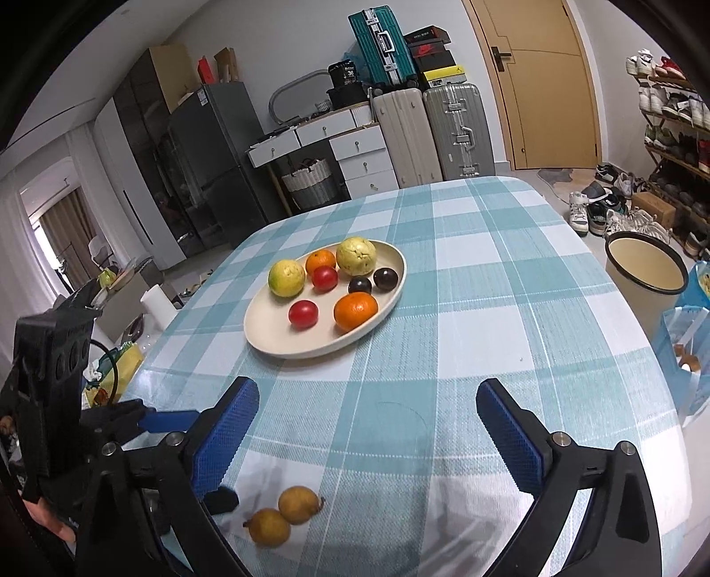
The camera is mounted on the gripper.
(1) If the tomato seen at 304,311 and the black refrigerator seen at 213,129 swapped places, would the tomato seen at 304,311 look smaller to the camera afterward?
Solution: yes
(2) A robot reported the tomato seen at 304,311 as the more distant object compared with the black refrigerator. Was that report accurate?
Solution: no
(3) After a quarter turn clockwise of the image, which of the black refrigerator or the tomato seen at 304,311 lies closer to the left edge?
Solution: the tomato
